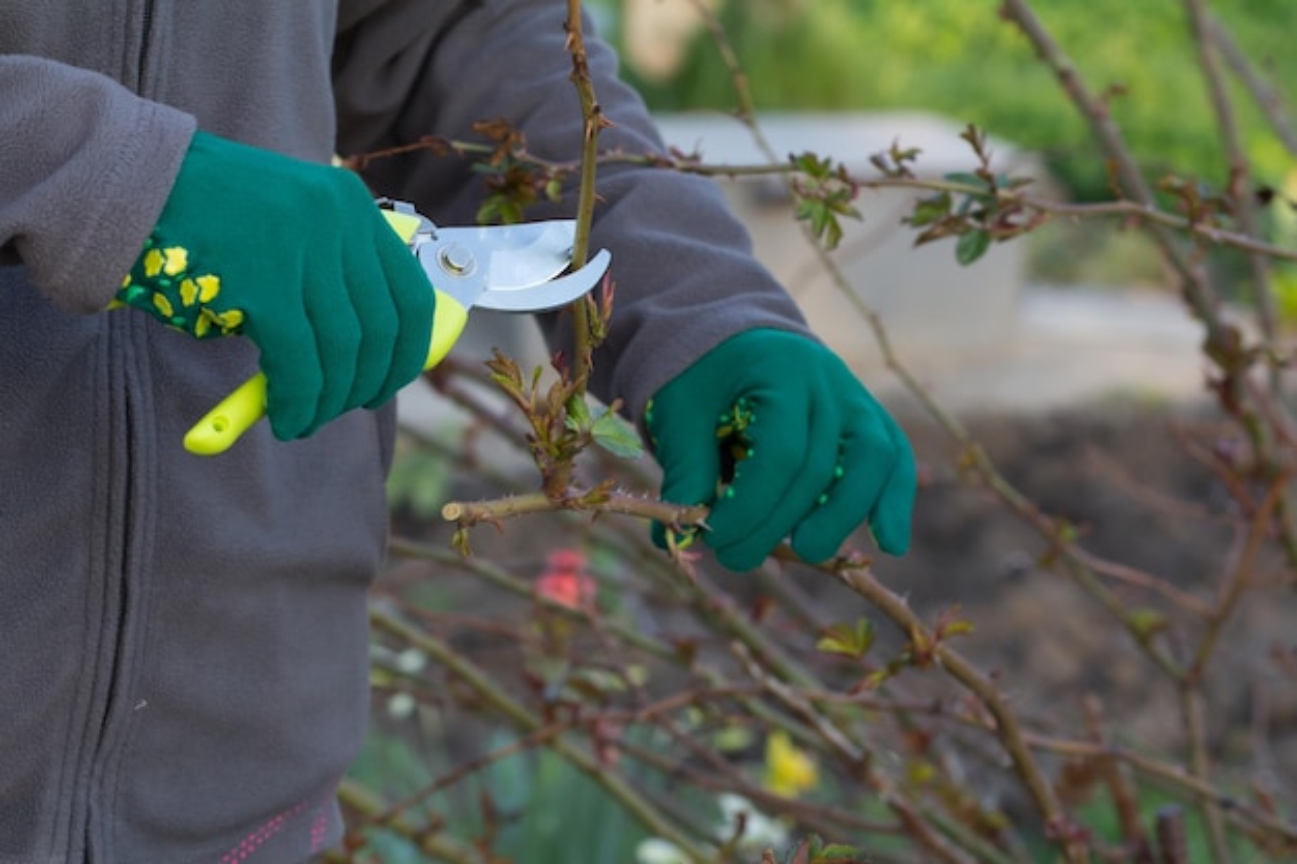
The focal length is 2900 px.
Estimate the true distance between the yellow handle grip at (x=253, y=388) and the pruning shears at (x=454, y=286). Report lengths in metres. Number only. 0.13
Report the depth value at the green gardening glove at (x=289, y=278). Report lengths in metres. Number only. 1.16
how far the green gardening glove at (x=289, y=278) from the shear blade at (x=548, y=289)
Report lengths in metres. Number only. 0.15
